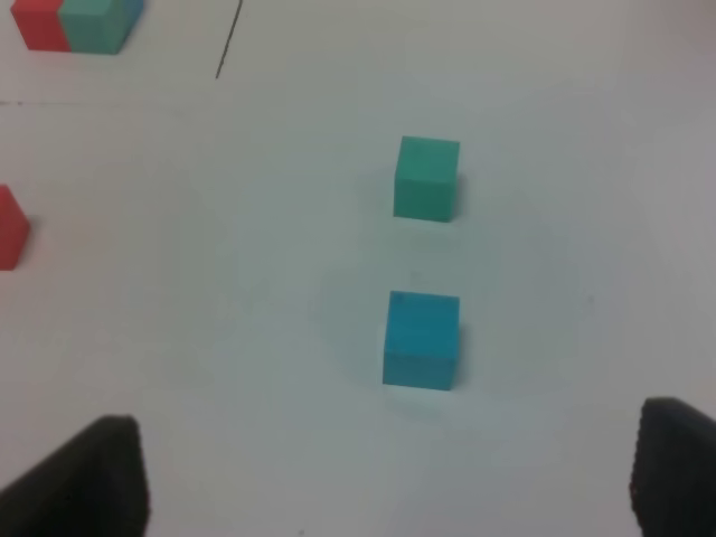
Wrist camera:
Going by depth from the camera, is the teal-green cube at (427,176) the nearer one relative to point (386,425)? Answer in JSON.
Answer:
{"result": false}
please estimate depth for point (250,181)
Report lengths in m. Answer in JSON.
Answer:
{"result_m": 0.514}
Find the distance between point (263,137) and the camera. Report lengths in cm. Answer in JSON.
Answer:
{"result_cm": 54.6}
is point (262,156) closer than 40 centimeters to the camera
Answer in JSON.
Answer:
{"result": false}
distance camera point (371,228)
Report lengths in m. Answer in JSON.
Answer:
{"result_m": 0.487}
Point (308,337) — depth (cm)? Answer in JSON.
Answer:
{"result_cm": 42.9}
